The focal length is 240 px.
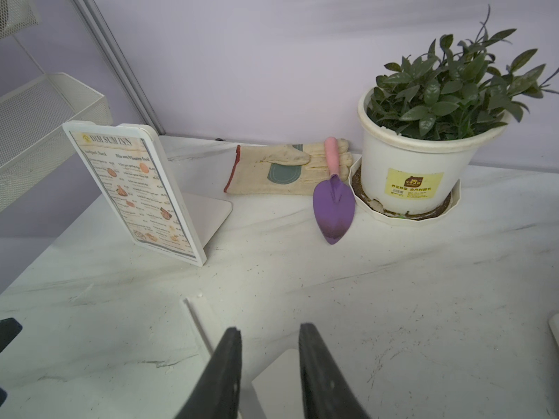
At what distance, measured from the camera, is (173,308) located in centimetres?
34.7

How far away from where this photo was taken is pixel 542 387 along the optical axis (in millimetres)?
246

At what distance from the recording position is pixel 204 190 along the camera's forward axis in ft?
1.626

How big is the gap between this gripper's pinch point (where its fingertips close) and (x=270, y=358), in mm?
229

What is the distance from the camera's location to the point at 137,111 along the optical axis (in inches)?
25.42

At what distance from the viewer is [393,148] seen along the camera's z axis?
0.298 metres

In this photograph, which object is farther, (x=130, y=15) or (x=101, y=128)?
(x=130, y=15)

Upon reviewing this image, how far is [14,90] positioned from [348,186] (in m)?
0.621

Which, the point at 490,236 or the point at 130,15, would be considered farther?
the point at 130,15

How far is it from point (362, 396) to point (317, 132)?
42.8 centimetres

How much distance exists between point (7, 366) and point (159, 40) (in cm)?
60.5

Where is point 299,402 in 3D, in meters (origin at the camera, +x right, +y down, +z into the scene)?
(0.021, 0.196, 0.261)

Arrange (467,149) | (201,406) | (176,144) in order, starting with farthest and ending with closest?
(176,144) → (467,149) → (201,406)

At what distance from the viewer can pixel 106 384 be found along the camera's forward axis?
0.297m

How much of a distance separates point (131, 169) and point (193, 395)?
0.304 m

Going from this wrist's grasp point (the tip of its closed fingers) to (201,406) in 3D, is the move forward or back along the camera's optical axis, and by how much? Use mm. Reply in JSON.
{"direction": "back", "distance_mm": 37}

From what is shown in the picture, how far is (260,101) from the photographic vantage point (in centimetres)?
51.4

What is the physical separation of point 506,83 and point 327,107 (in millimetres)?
273

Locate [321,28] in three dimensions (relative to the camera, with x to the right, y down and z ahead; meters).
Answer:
(0.068, -0.277, 0.383)

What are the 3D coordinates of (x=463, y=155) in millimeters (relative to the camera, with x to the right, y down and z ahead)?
(213, -59, 285)

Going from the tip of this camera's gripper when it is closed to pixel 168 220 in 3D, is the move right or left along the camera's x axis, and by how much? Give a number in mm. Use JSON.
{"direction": "left", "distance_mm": 157}

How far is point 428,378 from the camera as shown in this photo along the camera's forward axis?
0.854 feet

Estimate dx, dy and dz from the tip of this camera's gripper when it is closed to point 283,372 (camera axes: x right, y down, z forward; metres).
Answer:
(0.009, 0.129, 0.183)

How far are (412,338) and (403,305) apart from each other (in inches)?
1.36

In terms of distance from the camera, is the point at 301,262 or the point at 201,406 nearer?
the point at 201,406

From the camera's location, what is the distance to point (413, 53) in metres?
0.367

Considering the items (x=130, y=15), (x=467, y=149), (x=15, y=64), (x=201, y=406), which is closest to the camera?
(x=201, y=406)
